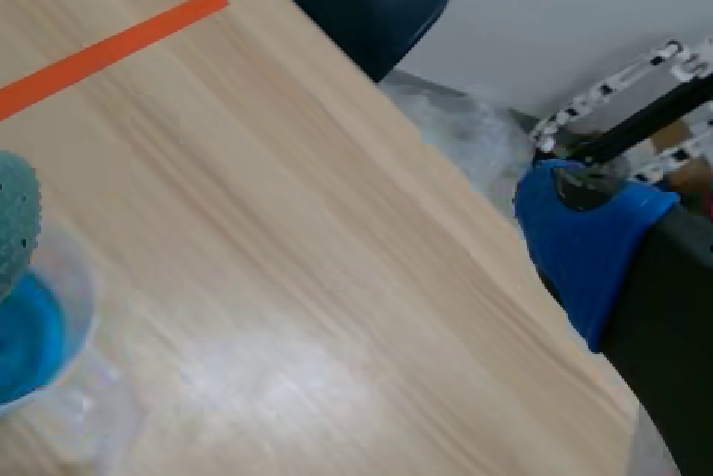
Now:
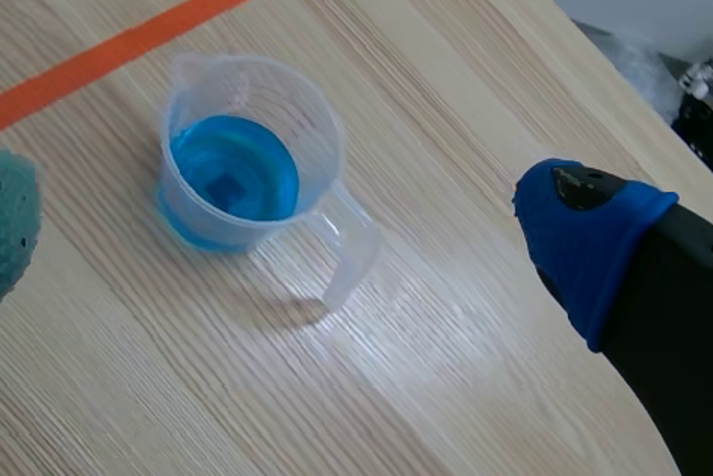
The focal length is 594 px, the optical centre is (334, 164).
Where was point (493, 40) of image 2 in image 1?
[312, 134]
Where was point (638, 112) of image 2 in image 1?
[463, 197]
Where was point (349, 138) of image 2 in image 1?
[143, 259]
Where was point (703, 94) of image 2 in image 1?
[550, 147]
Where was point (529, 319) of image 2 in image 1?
[350, 441]
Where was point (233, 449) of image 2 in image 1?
out of view
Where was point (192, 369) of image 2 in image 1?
out of view
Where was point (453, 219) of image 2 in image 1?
[265, 339]
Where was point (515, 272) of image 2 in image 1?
[335, 389]
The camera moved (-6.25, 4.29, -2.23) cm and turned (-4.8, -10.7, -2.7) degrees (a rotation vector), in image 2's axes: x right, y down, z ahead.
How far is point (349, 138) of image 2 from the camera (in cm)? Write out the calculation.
In image 1: (143, 259)
Lens distortion: small
Without the rotation = (143, 259) rotated by (4.8, 10.7, 2.7) degrees = (258, 199)
Shift in x = 258 - 349 = -91 px
Pixels from centre = 258 - 334 = -76 px
Depth = (focal length * move right - pixels from centre * move ahead) / shift = (594 * (-6.25) - (-76) * (-2.23)) / (-91) = (-3712.5 - 169.48) / (-91) = -3881.98 / (-91) = 42.7 cm
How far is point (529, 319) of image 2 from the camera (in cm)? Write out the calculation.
In image 1: (350, 441)
Lens distortion: small
Without the rotation = (350, 441) rotated by (4.8, 10.7, 2.7) degrees = (448, 390)
Shift in x = 448 - 529 = -81 px
Pixels from centre = 448 - 334 = 114 px
Depth = (focal length * move right - pixels from centre * move ahead) / shift = (594 * (-6.25) - 114 * (-2.23)) / (-81) = (-3712.5 - (-254.22)) / (-81) = -3458.28 / (-81) = 42.7 cm
